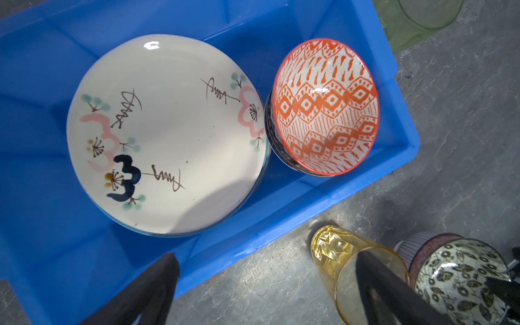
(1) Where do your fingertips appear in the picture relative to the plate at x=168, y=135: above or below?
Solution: The fingertips appear below the plate at x=168, y=135 in the picture.
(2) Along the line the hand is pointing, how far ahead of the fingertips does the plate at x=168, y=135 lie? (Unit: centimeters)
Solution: 14 centimeters in the pointing direction.
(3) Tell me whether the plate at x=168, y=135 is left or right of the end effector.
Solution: My answer: left.
